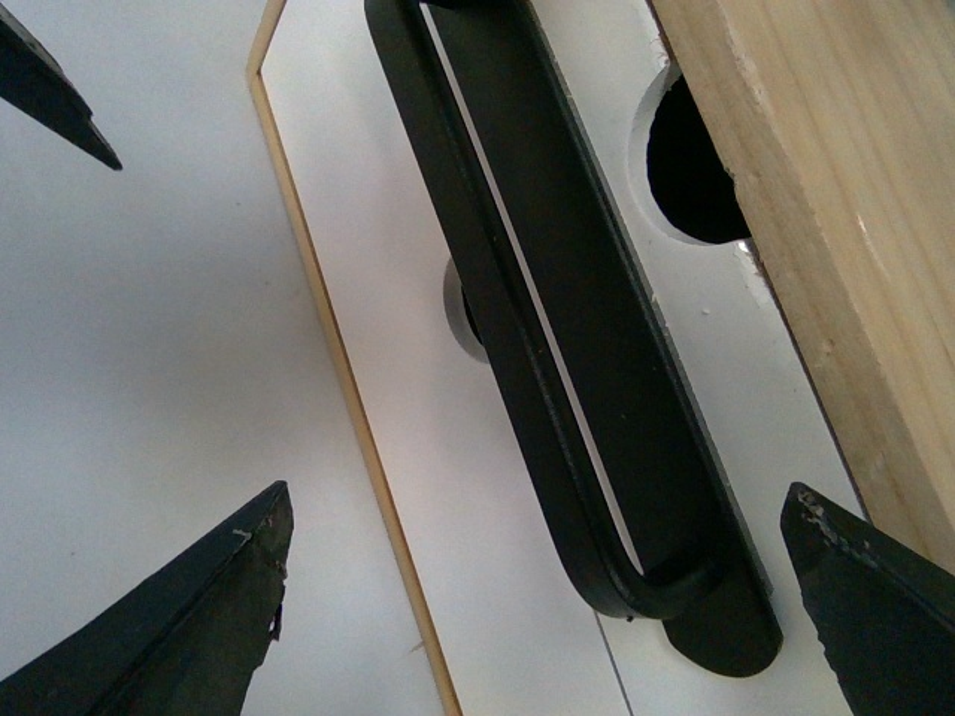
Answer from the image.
Where is the thin wood edge strip at (343, 375) left-right relative to the gripper fingers, and how far?
A: left 6.9 centimetres
B: right 6.9 centimetres
A
How far away along the pointing direction is the thin wood edge strip at (343, 375) from the gripper fingertips?
A: 15.5 centimetres
B: 23.3 centimetres
A
